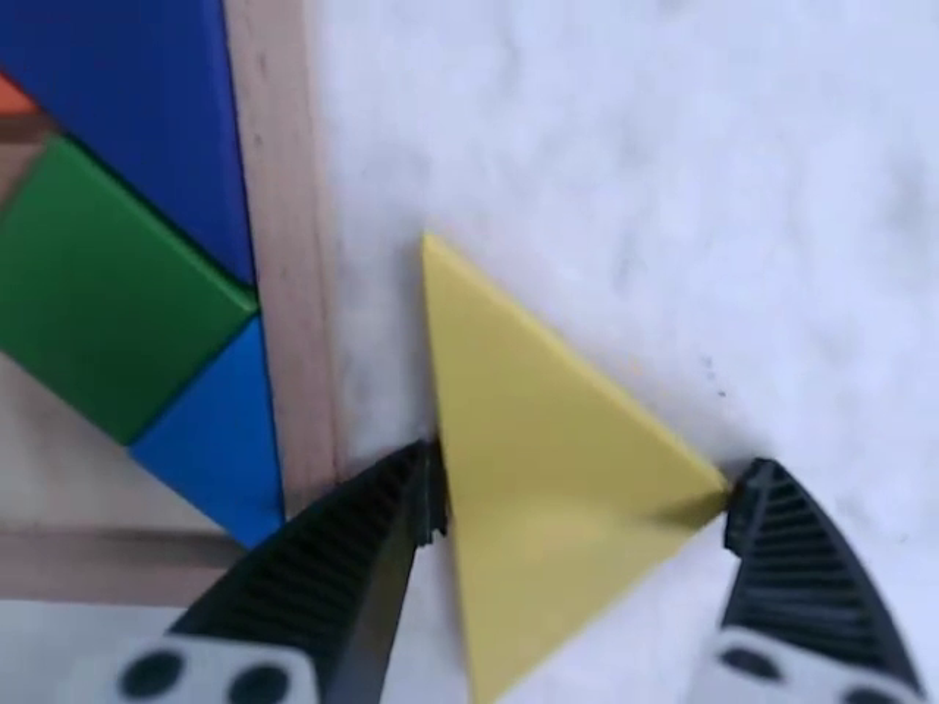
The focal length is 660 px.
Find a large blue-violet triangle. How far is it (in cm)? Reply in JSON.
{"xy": [134, 103], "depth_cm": 8.7}
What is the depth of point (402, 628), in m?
0.136
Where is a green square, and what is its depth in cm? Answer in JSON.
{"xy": [103, 280], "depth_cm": 9.7}
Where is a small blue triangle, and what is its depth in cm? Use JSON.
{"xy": [207, 442], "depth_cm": 10.7}
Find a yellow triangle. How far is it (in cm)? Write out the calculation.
Location: (543, 500)
Edge pixels: (446, 470), (681, 442)
Size in pixels = sqrt((681 - 446)^2 + (470 - 442)^2) = 237 px
Physical size: about 3.9 cm
Distance = focal length * physical size / size in pixels = 660 * 3.9 / 237 = 10.9 cm
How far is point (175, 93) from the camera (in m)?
0.087
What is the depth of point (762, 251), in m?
0.099
